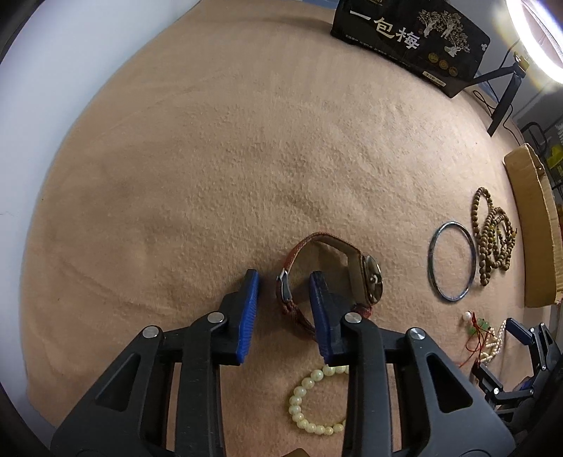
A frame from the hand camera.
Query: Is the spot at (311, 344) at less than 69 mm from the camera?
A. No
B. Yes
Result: A. No
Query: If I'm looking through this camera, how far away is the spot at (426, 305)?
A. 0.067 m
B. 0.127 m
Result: B. 0.127 m
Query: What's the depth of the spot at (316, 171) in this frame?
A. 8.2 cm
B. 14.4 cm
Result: B. 14.4 cm
